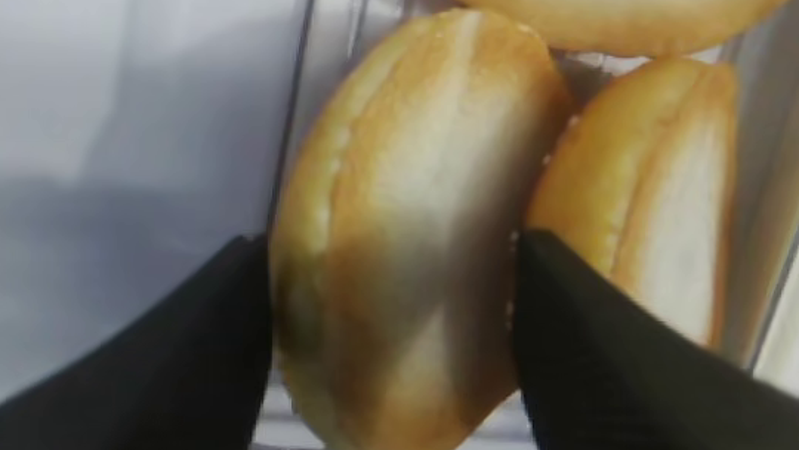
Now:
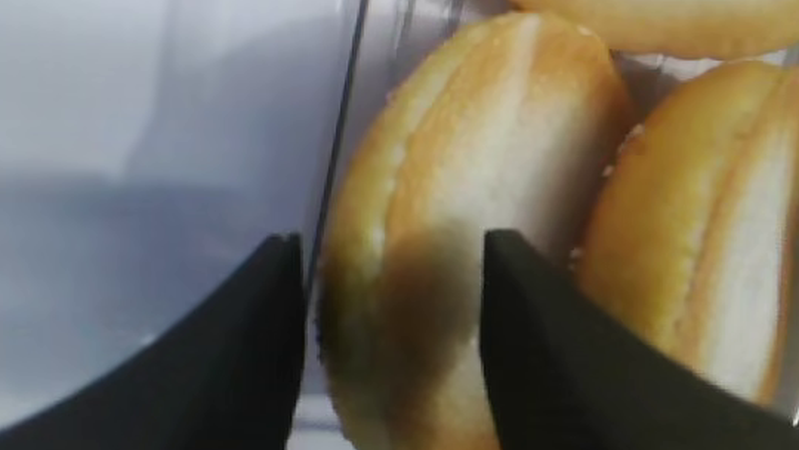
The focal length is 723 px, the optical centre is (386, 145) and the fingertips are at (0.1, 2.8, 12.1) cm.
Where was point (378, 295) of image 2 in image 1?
[323, 269]
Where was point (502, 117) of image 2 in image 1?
[444, 106]
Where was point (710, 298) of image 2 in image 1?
[635, 273]
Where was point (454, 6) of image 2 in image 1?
[405, 7]
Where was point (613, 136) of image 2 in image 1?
[553, 129]
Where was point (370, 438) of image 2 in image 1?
[318, 413]
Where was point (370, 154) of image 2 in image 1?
[317, 139]
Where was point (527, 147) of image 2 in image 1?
[469, 136]
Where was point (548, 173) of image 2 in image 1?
[489, 162]
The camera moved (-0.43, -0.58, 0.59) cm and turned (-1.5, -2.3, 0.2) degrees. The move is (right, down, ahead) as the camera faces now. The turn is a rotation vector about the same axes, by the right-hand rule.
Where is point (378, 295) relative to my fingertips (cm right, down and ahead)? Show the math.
In image 1: (323, 269)
Lens distortion: small
Corrected for the turn = (323, 269) rotated by (1.5, 2.3, -0.2) degrees = (353, 249)
Parallax in y = 249 − 295 = -46 px
Pixels from centre = 249 − 145 = 104 px
Depth = (focal length × move down − pixels from centre × move ahead) / parallax = (723 × (-0.58) − 104 × 0.59) / (-46) = (-419.34 − 61.36) / (-46) = -480.7 / (-46) = 10.4 cm
Right of the camera = (x − centre x) × depth / focal length = (378 − 386) × 10.4 / 723 = -0.1 cm
Down from the camera = (y − centre y) × depth / focal length = (295 − 145) × 10.4 / 723 = 2.2 cm
From the fingertips = (right, down, depth) − fingertips = (-0.1, 2.2, 10.4) − (0.1, 2.8, 12.1) = (-0.2, -0.6, -1.7) cm
Between the fingers? maybe
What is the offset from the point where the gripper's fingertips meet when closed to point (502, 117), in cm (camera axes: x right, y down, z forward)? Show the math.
In image 1: (444, 106)
Lens distortion: small
Corrected for the turn = (444, 106) rotated by (1.5, 2.3, -0.2) degrees = (473, 87)
Parallax in y = 87 − 117 = -30 px
Pixels from centre = 87 − 145 = -58 px
Depth = (focal length × move down − pixels from centre × move ahead) / parallax = (723 × (-0.58) − (-58) × 0.59) / (-30) = (-419.34 − (-34.22)) / (-30) = -385.12 / (-30) = 12.8 cm
Right of the camera = (x − centre x) × depth / focal length = (502 − 386) × 12.8 / 723 = 2.1 cm
Down from the camera = (y − centre y) × depth / focal length = (117 − 145) × 12.8 / 723 = -0.5 cm
From the fingertips = (right, down, depth) − fingertips = (2.1, -0.5, 12.8) − (0.1, 2.8, 12.1) = (2.0, -3.3, 0.7) cm
Between the fingers? no
